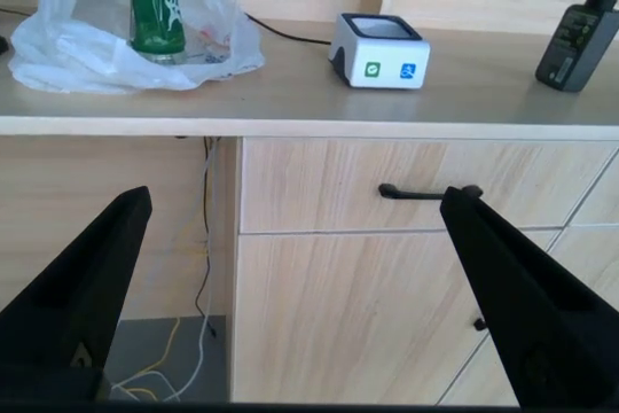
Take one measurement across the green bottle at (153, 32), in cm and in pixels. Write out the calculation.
Real span ~ 6.3 cm
Edge pixels: (131, 32), (183, 32)
Apparent span = 183 - 131 = 52 px
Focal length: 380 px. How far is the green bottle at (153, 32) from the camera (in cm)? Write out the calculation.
Distance = focal length * real span / apparent span = 380 * 6.3 / 52 = 46.0 cm
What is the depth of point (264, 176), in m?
0.420
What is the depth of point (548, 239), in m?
0.562
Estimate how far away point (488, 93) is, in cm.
47.2
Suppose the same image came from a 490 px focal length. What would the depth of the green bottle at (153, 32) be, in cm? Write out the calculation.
Distance = focal length * real span / apparent span = 490 * 6.3 / 52 = 59.4 cm
